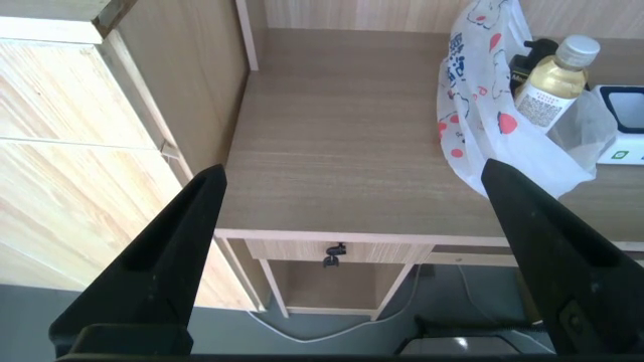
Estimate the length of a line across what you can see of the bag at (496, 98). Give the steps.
Real size ≈ 28.2 cm
Opposite edges: (450, 42), (572, 189)
Apparent size = sqrt((572 - 450)^2 + (189 - 42)^2) = 191 px
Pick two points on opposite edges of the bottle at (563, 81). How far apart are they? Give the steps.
Real size ≈ 6.2 cm
Opposite edges: (539, 61), (578, 94)
Apparent size = sqrt((578 - 539)^2 + (94 - 61)^2) = 51 px
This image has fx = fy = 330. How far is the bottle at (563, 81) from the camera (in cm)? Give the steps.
Distance from the camera = focal length * real size / apparent size = 330 * 6.2 / 51 = 40.1 cm
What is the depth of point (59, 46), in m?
0.268
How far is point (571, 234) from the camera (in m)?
0.090
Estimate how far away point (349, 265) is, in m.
1.045
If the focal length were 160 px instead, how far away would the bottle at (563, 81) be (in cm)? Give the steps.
Distance from the camera = focal length * real size / apparent size = 160 * 6.2 / 51 = 19.5 cm
